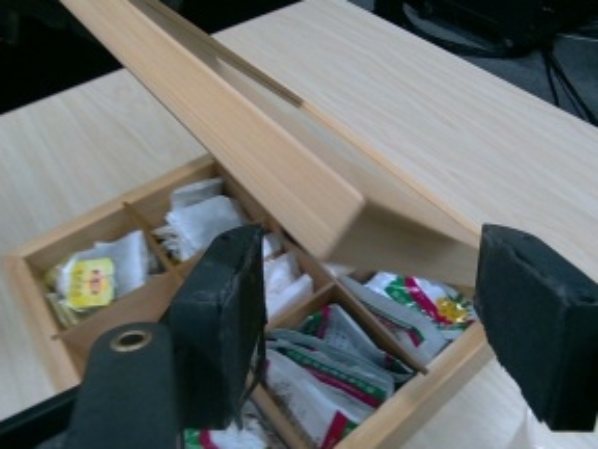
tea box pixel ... (391, 418)
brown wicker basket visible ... no
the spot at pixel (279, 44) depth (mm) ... 585
